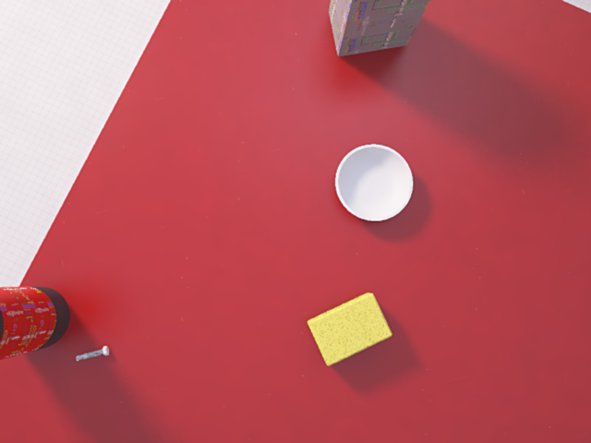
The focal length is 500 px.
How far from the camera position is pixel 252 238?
2.103ft

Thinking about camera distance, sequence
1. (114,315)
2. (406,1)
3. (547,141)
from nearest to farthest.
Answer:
(406,1), (114,315), (547,141)

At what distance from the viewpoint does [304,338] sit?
62.8 centimetres

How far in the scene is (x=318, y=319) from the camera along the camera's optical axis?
59.6cm

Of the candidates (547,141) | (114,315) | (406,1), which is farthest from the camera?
(547,141)

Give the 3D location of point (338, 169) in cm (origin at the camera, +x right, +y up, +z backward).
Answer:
(5.4, 6.5, -63.1)

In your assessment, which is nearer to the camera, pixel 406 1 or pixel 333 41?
pixel 406 1

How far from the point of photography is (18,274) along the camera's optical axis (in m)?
1.240

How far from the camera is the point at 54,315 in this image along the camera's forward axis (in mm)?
582

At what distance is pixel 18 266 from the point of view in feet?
4.075

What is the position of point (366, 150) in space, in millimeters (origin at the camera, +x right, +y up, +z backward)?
(90, 90, -641)

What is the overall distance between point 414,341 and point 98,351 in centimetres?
38.8

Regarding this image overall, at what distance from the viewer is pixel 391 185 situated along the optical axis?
0.650 metres

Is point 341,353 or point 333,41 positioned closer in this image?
point 341,353

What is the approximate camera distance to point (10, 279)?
1.238 metres

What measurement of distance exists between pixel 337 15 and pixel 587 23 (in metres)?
0.353

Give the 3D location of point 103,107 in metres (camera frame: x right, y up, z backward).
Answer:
(-0.492, 0.293, -1.297)

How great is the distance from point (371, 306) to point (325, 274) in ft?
0.242

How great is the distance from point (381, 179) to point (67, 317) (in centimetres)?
42.6

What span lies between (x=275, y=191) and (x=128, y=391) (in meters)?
0.305

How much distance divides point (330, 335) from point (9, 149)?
1072 mm

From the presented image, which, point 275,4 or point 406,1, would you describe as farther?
point 275,4

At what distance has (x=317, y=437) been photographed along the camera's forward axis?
2.012 feet
